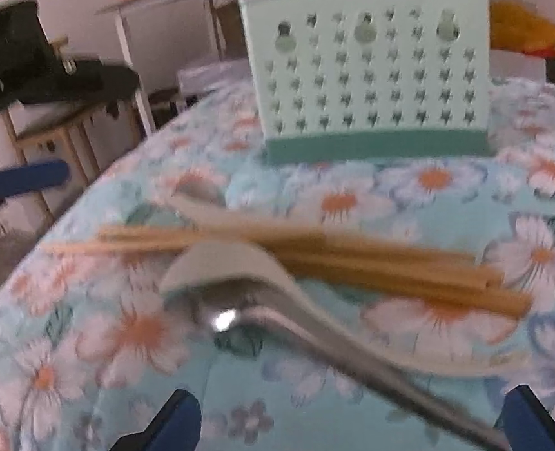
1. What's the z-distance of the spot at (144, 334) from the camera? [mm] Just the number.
180
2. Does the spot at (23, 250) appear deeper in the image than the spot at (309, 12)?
Yes
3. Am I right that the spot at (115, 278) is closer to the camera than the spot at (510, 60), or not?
Yes
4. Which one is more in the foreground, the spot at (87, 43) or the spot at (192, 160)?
spot at (192, 160)
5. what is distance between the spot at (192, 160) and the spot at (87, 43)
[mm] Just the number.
1702
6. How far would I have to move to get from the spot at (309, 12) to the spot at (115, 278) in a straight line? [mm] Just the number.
218
